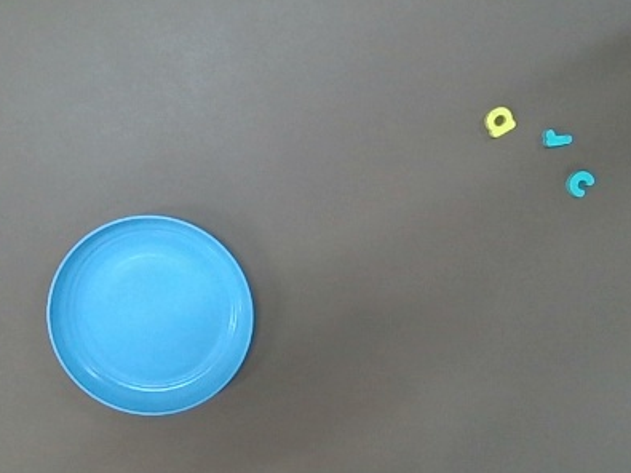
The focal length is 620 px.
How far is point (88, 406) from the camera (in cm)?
63.5
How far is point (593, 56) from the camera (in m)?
0.58
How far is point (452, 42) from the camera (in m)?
0.58
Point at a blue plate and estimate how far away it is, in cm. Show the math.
Pixel: (147, 299)
Opposite edges: (47, 315), (253, 315)
Apparent span = 253 - 47 = 206 px
Actual span ~ 19.9 cm
Depth = focal length * actual span / apparent span = 620 * 19.9 / 206 = 59.9 cm
